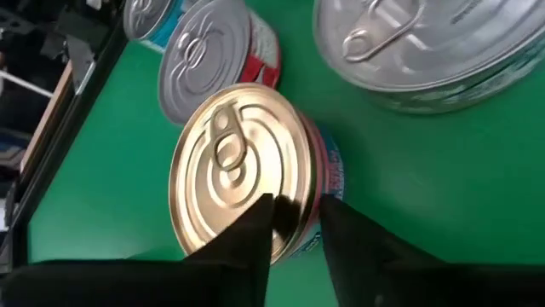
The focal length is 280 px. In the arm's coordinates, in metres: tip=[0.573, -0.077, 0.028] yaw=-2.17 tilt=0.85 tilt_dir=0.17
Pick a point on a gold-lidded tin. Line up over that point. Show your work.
Gold-lidded tin: at (243, 170)
Going straight down, the gripper lands at: (300, 203)
Error right in the picture ≈ -0.019 m
Error up in the picture ≈ 0.014 m
Picture right, in the arm's axes = (cos(yaw), sin(yaw)) = (cos(-2.17), sin(-2.17)) = (-0.564, -0.826)
Picture up, in the arm's axes = (-sin(yaw), cos(yaw)) = (0.826, -0.564)
Move = error right × picture right + error up × picture up = -0.019 × (-0.564, -0.826) + 0.014 × (0.826, -0.564) = (0.022, 0.008) m
Goal = tip + move = (0.573, -0.077) + (0.022, 0.008) = (0.595, -0.069) m
Distance to move = √(0.022² + 0.008²) = 0.023 m
Lined up before the move (within 0.02 m)? 0.023 ≥ 0.02, so no
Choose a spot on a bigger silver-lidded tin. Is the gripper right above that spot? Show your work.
Bigger silver-lidded tin: at (427, 38)
Going straight down, the gripper lands at: (300, 203)
Error right in the picture ≈ 0.050 m
Error up in the picture ≈ 0.052 m
Picture right, in the arm's axes = (cos(yaw), sin(yaw)) = (cos(-2.17), sin(-2.17)) = (-0.564, -0.826)
Picture up, in the arm's axes = (-sin(yaw), cos(yaw)) = (0.826, -0.564)
Move = error right × picture right + error up × picture up = 0.050 × (-0.564, -0.826) + 0.052 × (0.826, -0.564) = (0.015, -0.071) m
Goal = tip + move = (0.573, -0.077) + (0.015, -0.071) = (0.588, -0.148) m
Distance to move = √(0.015² + (-0.071)²) = 0.073 m
Lined up (within 0.02 m)? 0.073 ≥ 0.02, so no
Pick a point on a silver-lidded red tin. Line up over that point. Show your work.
Silver-lidded red tin: at (213, 51)
Going straight down, the gripper lands at: (300, 203)
Error right in the picture ≈ -0.056 m
Error up in the picture ≈ 0.089 m
Picture right, in the arm's axes = (cos(yaw), sin(yaw)) = (cos(-2.17), sin(-2.17)) = (-0.564, -0.826)
Picture up, in the arm's axes = (-sin(yaw), cos(yaw)) = (0.826, -0.564)
Move = error right × picture right + error up × picture up = -0.056 × (-0.564, -0.826) + 0.089 × (0.826, -0.564) = (0.105, -0.004) m
Goal = tip + move = (0.573, -0.077) + (0.105, -0.004) = (0.678, -0.081) m
Distance to move = √(0.105² + (-0.004)²) = 0.105 m
Lined up before the move (within 0.02 m)? 0.105 ≥ 0.02, so no
